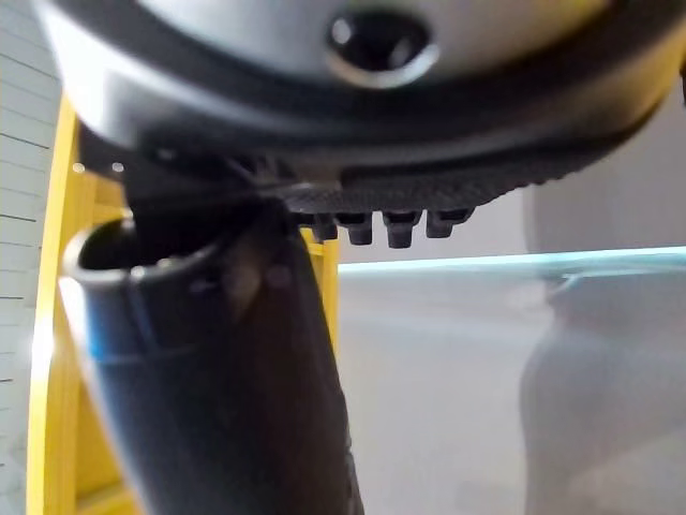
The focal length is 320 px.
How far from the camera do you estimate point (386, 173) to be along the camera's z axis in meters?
0.068

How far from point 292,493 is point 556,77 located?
0.101m

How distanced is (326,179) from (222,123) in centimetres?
2.3

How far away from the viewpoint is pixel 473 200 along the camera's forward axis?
85mm

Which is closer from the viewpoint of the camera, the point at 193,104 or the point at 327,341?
the point at 193,104

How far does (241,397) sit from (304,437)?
0.066 feet

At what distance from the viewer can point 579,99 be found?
65 mm

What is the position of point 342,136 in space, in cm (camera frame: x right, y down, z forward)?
(-0.1, -2.3, 6.0)

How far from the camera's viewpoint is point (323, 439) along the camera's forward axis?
0.069 metres

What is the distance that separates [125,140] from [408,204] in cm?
6.5

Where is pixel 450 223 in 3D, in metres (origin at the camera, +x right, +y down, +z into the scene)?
(0.039, -0.015, 0.124)

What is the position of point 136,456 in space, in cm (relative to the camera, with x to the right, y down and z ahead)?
(-3.6, 3.2, 5.4)

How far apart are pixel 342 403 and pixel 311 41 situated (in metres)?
0.080

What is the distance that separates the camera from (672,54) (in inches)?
2.29

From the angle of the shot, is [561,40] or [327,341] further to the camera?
[327,341]

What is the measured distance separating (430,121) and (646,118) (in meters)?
0.055

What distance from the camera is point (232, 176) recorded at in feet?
0.164

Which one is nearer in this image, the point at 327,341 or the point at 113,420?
the point at 113,420

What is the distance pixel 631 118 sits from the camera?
0.072m

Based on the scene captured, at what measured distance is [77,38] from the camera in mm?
53

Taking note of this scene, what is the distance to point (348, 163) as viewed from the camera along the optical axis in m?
0.065
